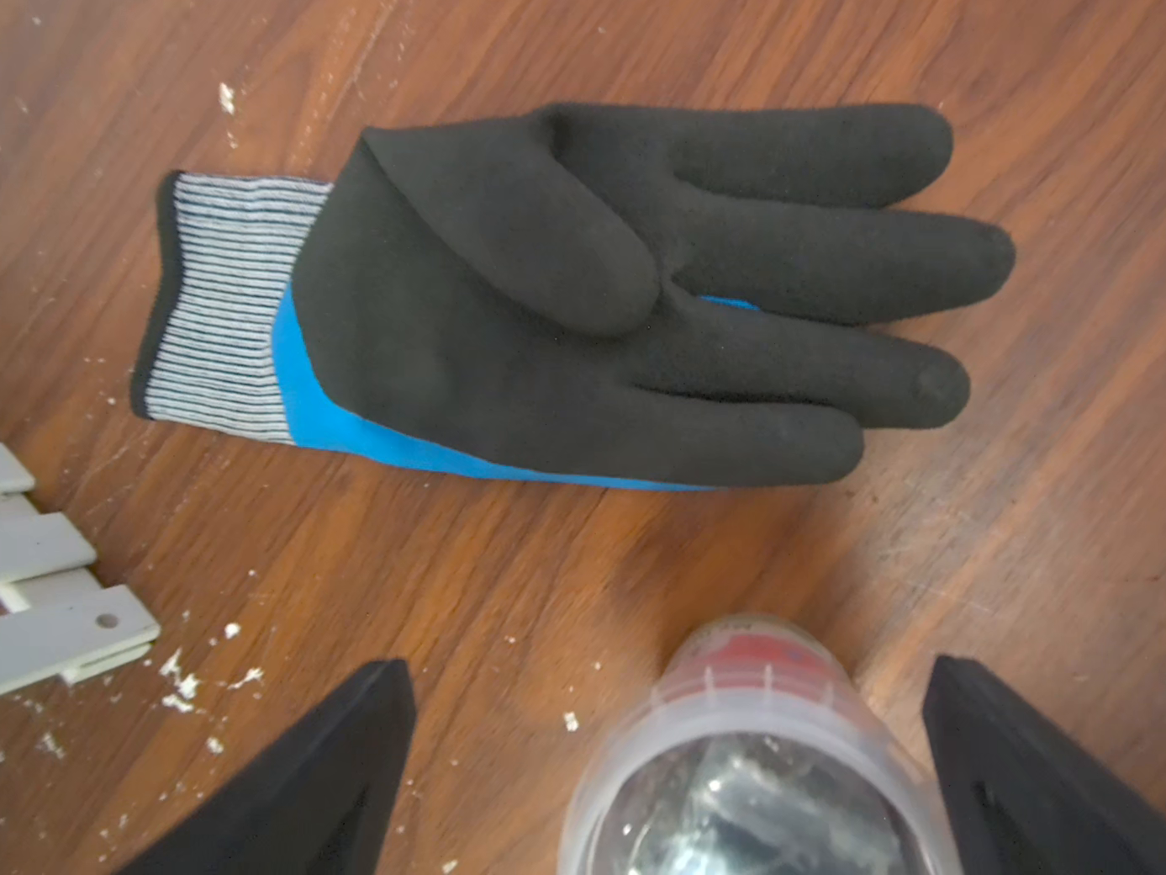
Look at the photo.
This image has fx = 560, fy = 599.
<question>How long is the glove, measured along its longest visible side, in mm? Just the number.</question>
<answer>257</answer>
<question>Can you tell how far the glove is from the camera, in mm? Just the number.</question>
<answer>151</answer>
